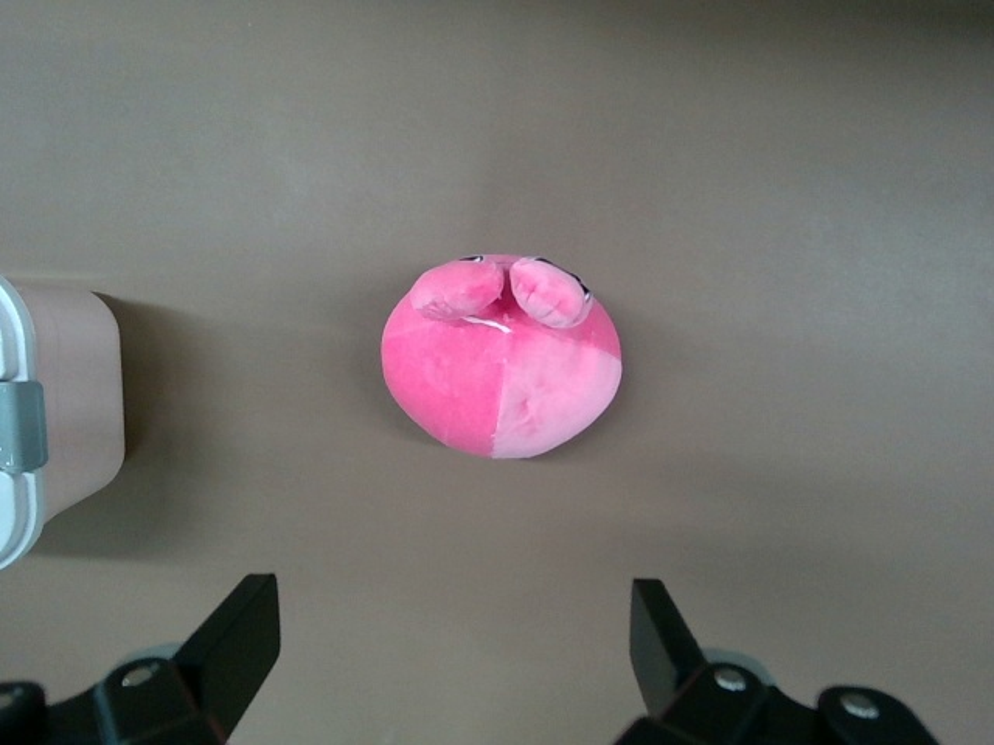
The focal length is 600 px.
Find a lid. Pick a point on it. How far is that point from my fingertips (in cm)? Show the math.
Where the fingertips would meet: pixel (461, 593), depth ≈ 16.4 cm
Lid: pixel (22, 395), depth ≈ 40.5 cm
Forward = object depth − fingertip depth = 40.5 − 16.4 = 24.1 cm
Right of the fingertips ≈ -31.4 cm
Down from the fingertips ≈ -4.6 cm
Straight-line distance = √(forward² + right² + down²) = √(24.1² + (-31.4)² + (-4.6)²) = 39.8 cm
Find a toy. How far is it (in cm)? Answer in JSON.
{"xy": [502, 349], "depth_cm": 40.4}
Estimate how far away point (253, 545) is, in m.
0.58
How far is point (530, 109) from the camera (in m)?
0.52
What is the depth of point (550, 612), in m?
0.58
